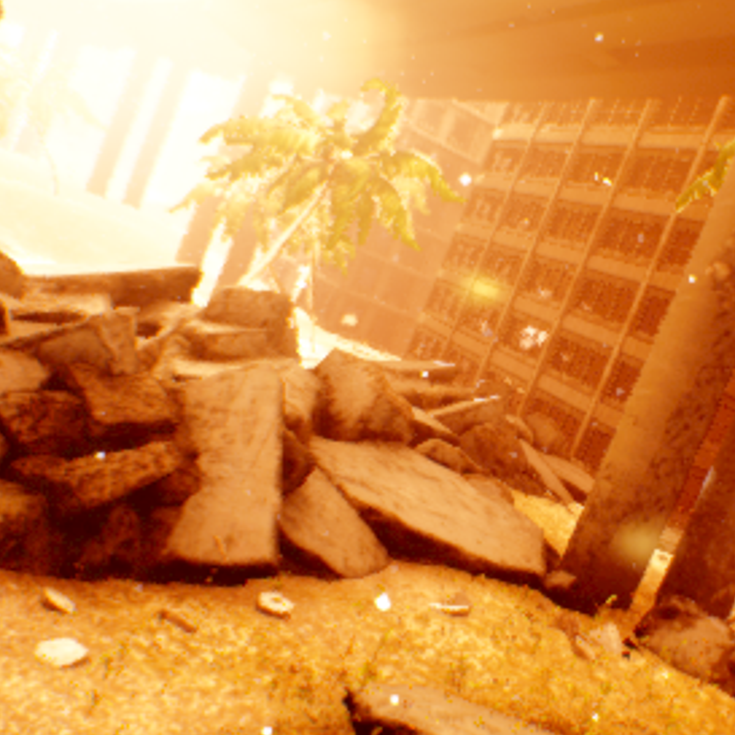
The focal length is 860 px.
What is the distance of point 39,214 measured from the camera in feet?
208

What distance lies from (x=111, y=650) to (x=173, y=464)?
8.87ft

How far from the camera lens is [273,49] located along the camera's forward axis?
5633 centimetres

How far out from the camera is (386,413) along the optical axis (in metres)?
17.8

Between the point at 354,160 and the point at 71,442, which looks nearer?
the point at 71,442

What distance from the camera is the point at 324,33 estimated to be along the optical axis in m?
49.3

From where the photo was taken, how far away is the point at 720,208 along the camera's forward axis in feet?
52.1

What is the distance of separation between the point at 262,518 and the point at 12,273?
6678mm

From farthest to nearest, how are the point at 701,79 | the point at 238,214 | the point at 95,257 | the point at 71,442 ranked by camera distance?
the point at 95,257 > the point at 238,214 > the point at 701,79 > the point at 71,442

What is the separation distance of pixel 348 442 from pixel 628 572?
6.14 metres

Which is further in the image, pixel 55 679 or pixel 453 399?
pixel 453 399

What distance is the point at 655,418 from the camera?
15919 millimetres

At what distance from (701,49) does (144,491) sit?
24.9 meters

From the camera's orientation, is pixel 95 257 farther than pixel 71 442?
Yes

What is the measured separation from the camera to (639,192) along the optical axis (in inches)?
1468

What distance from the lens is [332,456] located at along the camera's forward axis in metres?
16.0

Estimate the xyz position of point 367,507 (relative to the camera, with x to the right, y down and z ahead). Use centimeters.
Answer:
(11, 239, 1487)

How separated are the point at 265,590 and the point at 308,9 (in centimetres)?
4438

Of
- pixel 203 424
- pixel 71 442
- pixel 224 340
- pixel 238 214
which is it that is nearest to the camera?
pixel 71 442

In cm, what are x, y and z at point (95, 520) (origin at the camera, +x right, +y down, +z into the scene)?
(-303, 182, 1095)

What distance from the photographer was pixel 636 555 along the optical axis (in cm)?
1643

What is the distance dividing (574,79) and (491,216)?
1793 cm

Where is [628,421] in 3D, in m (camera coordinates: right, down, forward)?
(5.22, 1.07, 16.42)
